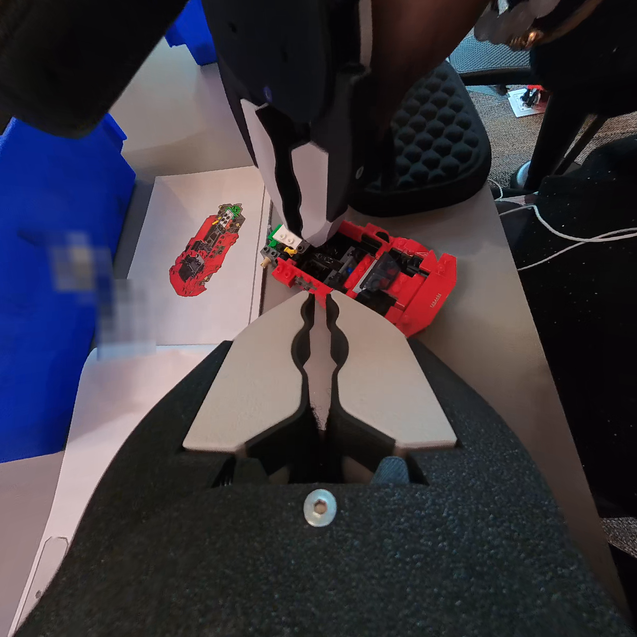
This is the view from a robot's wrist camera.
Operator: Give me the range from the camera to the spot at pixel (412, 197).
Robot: The depth is 21.4 cm.
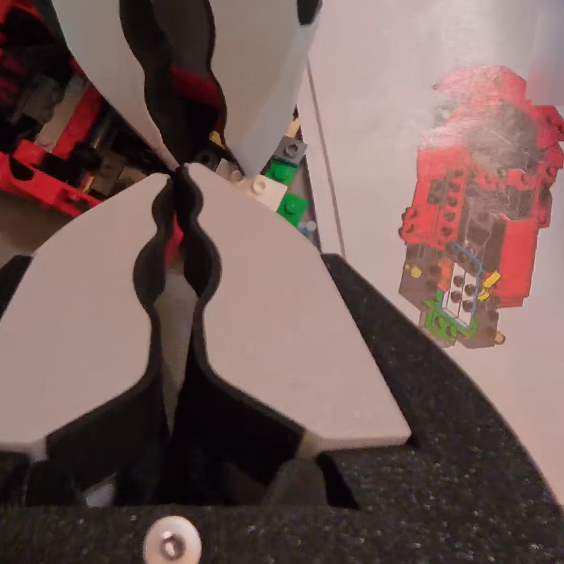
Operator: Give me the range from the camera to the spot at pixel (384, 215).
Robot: The depth is 17.5 cm.
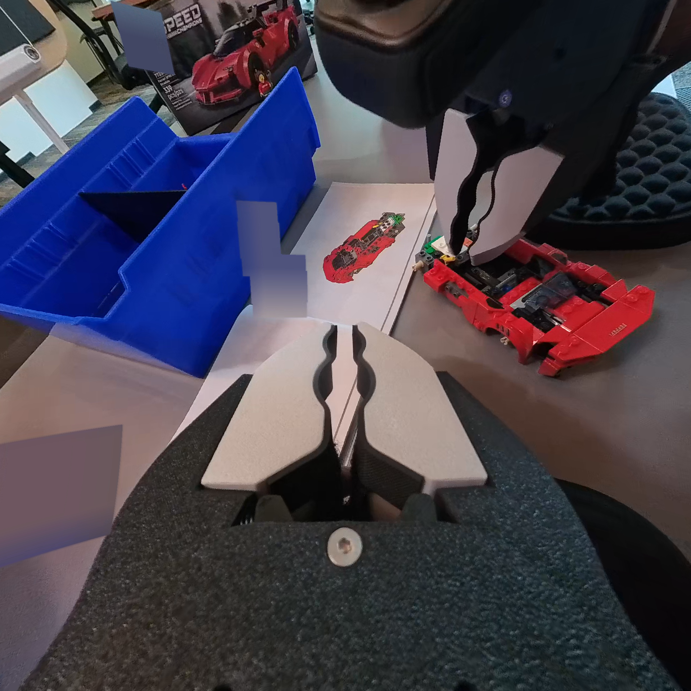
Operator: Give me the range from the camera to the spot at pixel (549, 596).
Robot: The depth is 4.4 cm.
